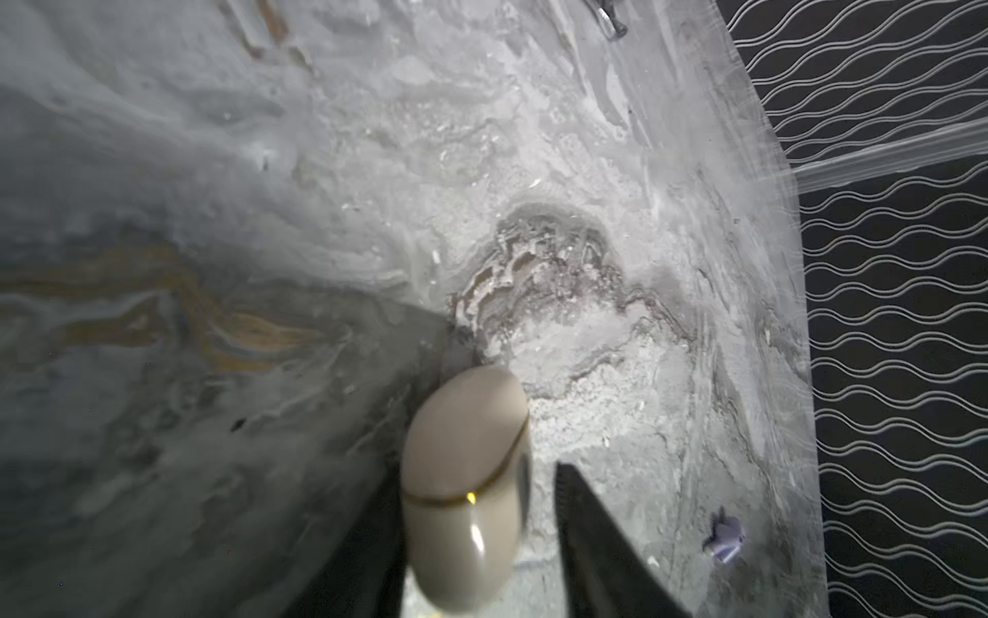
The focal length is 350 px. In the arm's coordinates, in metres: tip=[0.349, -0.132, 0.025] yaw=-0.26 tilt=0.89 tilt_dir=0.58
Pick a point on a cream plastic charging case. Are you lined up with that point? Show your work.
Cream plastic charging case: pixel (464, 483)
Going straight down, the gripper lands at: (444, 470)
Offset right in the image ~ -0.022 m (as if seen from straight overhead; perspective puts the point's pixel right of the landing spot)
Offset up in the image ~ 0.012 m (as if seen from straight overhead; perspective puts the point's pixel below the landing spot)
Image right, in the arm's axes = (cos(yaw), sin(yaw)) = (cos(-0.26), sin(-0.26)) = (0.966, -0.257)
Image up, in the arm's axes = (-sin(yaw), cos(yaw)) = (0.257, 0.966)
Move = offset right * image right + offset up * image up = -0.022 * (0.966, -0.257) + 0.012 * (0.257, 0.966) = (-0.018, 0.017) m
Target = tip + move = (0.349, -0.132) + (-0.018, 0.017) = (0.331, -0.115) m
Length of the move = sqrt((-0.018)**2 + 0.017**2) = 0.025 m
Lined up (within 0.02 m)? 0.025 >= 0.02, so no
